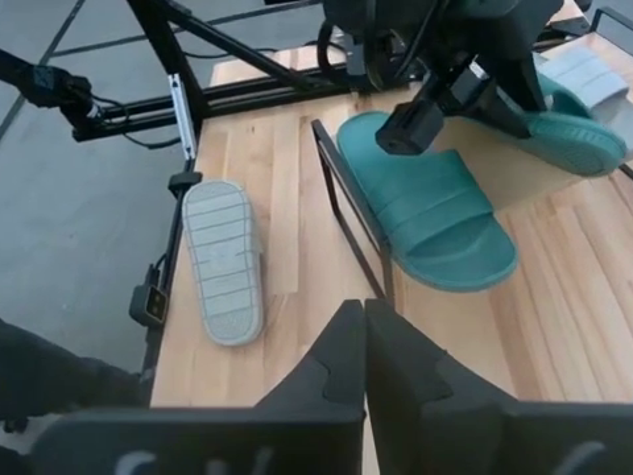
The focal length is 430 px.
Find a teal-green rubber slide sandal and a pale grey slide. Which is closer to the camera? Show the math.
Teal-green rubber slide sandal: at (452, 246), depth ≈ 39.1 cm
Pale grey slide: at (218, 217), depth ≈ 61.4 cm
Comparison: 39.1 < 61.4
Answer: teal-green rubber slide sandal
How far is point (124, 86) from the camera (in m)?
2.634
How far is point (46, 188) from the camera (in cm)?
218.6
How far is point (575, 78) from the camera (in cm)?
44.4
